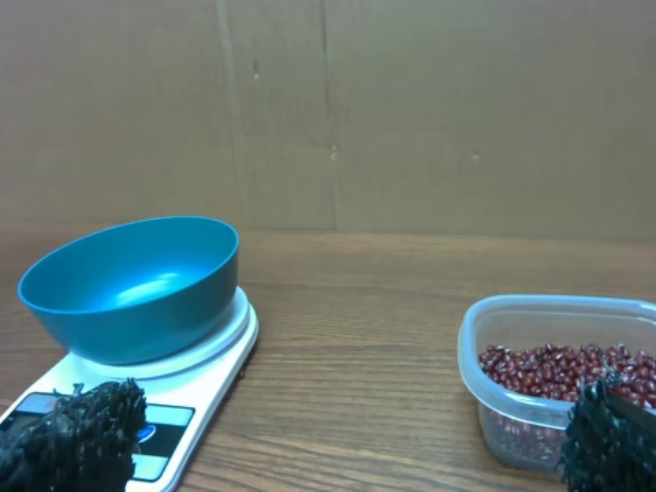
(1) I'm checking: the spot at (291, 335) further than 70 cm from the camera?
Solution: no
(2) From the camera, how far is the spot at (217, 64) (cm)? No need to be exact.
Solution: 61 cm
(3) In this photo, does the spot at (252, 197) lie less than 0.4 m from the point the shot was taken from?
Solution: no
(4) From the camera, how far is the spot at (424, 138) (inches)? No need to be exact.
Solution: 23 in
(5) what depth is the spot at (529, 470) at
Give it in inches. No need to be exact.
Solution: 11 in
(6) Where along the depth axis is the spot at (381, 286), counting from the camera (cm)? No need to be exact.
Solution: 50 cm
